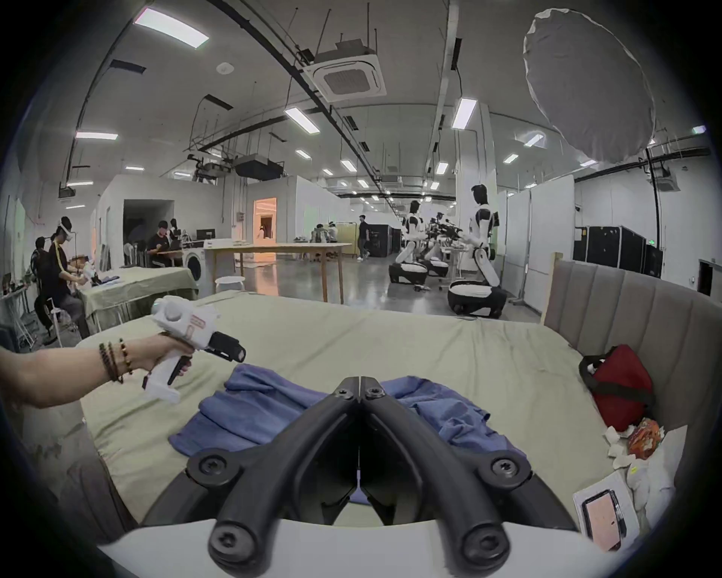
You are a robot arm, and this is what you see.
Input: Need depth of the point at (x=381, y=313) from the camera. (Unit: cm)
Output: It's about 102 cm away.
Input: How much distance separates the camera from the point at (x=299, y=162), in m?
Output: Roughly 7.46 m from the viewpoint.
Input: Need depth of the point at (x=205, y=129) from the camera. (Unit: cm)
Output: Estimated at 424 cm.
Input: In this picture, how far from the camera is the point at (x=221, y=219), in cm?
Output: The point at (x=221, y=219) sits about 648 cm away.
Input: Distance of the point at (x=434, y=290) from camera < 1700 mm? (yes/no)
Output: No
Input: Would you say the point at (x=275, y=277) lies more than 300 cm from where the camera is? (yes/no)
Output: Yes
